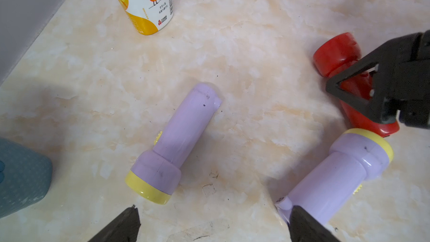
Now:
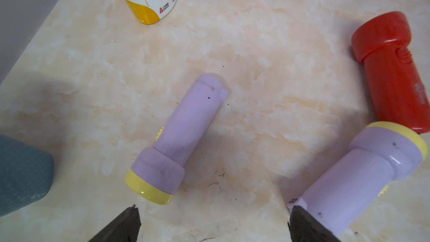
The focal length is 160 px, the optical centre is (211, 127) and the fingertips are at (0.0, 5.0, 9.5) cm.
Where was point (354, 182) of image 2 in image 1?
[333, 181]
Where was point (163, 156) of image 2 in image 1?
[161, 158]
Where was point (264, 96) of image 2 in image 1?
[254, 104]
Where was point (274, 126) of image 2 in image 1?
[264, 131]
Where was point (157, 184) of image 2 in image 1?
[156, 184]
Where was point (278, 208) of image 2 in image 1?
[267, 206]
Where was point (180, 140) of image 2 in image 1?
[178, 144]
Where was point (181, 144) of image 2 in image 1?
[178, 147]
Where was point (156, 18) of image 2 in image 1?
[154, 29]
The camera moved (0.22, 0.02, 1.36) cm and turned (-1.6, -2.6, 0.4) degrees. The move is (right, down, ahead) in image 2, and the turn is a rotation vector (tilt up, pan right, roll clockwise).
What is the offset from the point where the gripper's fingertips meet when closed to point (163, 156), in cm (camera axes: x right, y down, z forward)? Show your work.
In image 1: (161, 158)
Lens distortion: small
Corrected for the turn = (161, 158) rotated by (1.6, 2.6, -0.4) degrees = (169, 153)
Disparity in x = 169 − 163 = 6 px, too small to triangulate
Depth ≈ 13.6 cm
Right of the camera ≈ -4.1 cm
Down from the camera ≈ 2.3 cm
From the fingertips = (right, down, depth) − fingertips = (-4.1, 2.3, 13.6) − (0.0, 5.0, 9.5) = (-4.1, -2.7, 4.1) cm
Would closing now pinch that exact spot? no
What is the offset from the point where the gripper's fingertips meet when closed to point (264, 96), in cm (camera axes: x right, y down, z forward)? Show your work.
In image 1: (254, 104)
Lens distortion: small
Corrected for the turn = (254, 104) rotated by (1.6, 2.6, -0.4) degrees = (262, 99)
Disparity in y = 99 − 96 = 3 px, too small to triangulate
Depth ≈ 19.2 cm
Right of the camera ≈ 6.4 cm
Down from the camera ≈ -3.4 cm
From the fingertips = (right, down, depth) − fingertips = (6.4, -3.4, 19.2) − (0.0, 5.0, 9.5) = (6.4, -8.4, 9.7) cm
Would closing now pinch that exact spot? no
